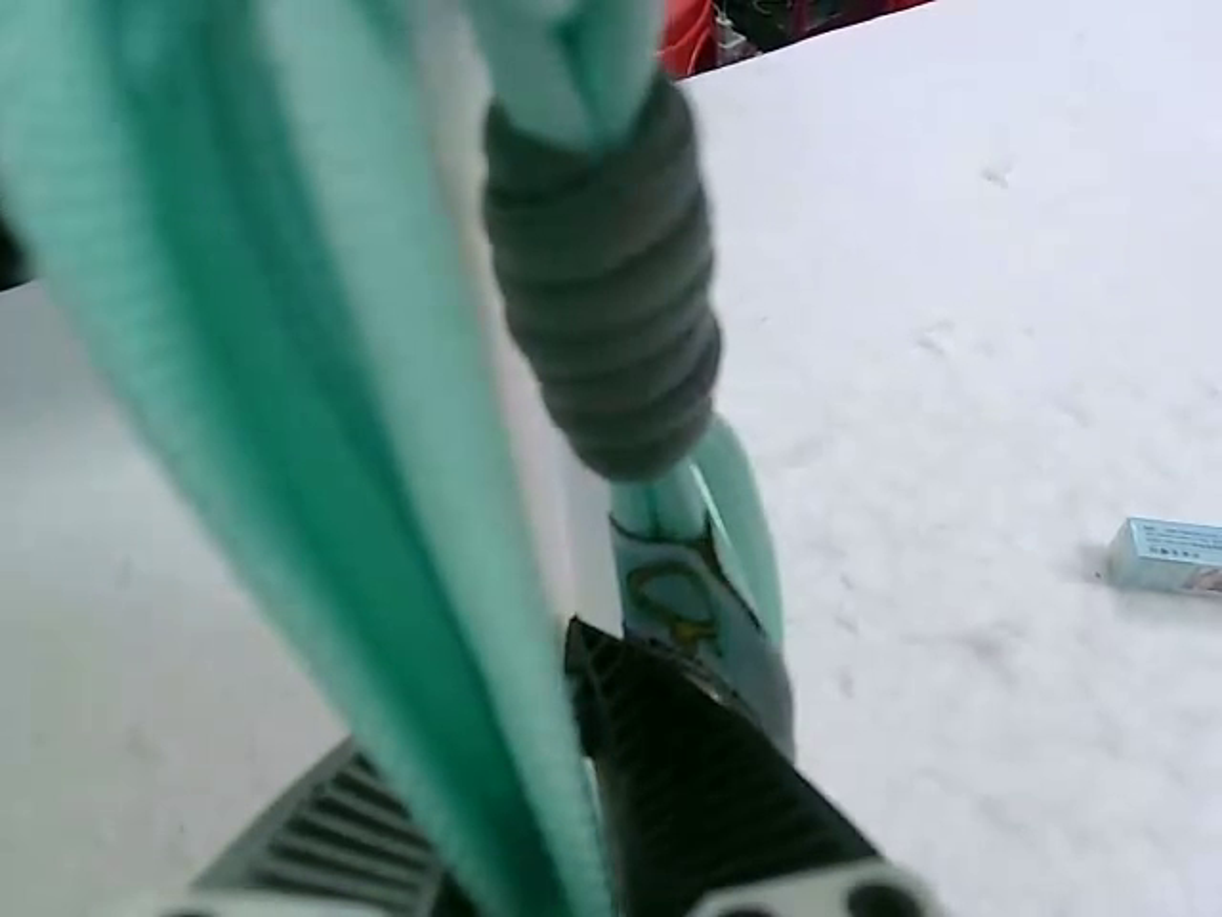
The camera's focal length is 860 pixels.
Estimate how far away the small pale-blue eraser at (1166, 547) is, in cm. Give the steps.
Actual span ≈ 2.2 cm
Edge pixels: (1161, 593), (1169, 521)
Span in pixels = sqrt((1169 - 1161)^2 + (593 - 521)^2) = 72 px
Distance from the camera = focal length * actual span / span in pixels = 860 * 2.2 / 72 = 26.3 cm
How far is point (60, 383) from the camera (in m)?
0.35
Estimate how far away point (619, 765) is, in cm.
9.5
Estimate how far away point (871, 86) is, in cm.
46.4
